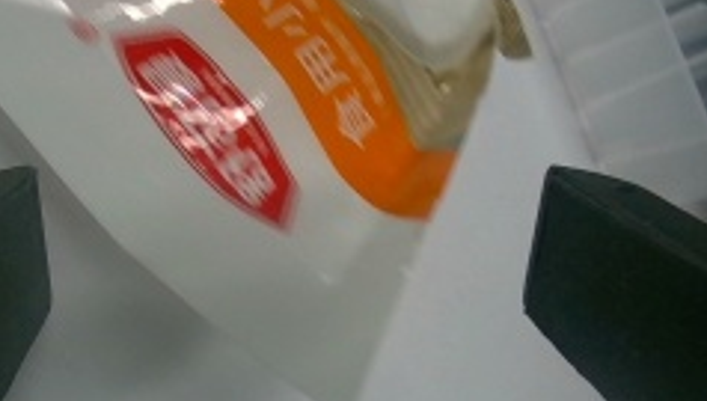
Prompt: Guess how far the spot at x=663, y=334 is from the lens.
Response: 0.09 meters

Prompt: Tell me how far into the scene the spot at x=262, y=114 sits, measured from the camera.
Response: 0.16 meters

Prompt: Between the spot at x=141, y=334 and the spot at x=43, y=301, which is at greater depth?
Response: the spot at x=141, y=334

Prompt: Which is at a greater distance from the camera, the spot at x=245, y=4 or the spot at x=390, y=16?
Response: the spot at x=390, y=16

Prompt: What's the distance from my viewpoint to the spot at x=435, y=387?
Response: 0.20 meters

Prompt: I want to know how far the spot at x=245, y=4 is from the spot at x=262, y=114.
Response: 0.03 meters

Prompt: What is the true 3D distance from the spot at x=663, y=334 to the spot at x=141, y=334?
Response: 0.09 meters

Prompt: What is the distance between the spot at x=435, y=387 and the spot at x=390, y=16, measured point to point?
Response: 0.12 meters

